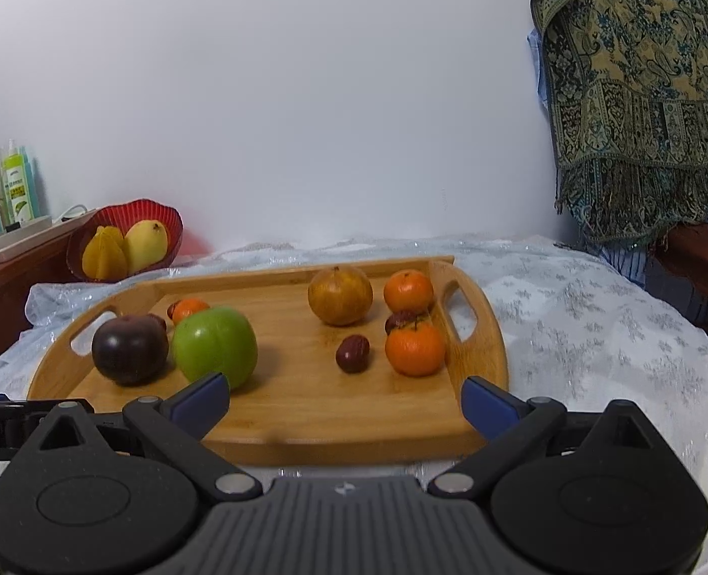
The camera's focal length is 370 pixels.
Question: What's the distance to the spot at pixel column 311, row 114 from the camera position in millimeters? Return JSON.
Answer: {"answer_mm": 626}

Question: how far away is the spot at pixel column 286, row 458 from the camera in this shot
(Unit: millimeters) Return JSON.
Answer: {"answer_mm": 180}

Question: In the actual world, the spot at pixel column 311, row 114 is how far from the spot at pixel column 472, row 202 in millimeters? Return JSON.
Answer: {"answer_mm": 346}

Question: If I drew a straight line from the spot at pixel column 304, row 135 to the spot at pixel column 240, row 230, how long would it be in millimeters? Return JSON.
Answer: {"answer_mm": 224}

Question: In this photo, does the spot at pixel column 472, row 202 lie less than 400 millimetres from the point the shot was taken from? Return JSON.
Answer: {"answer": false}

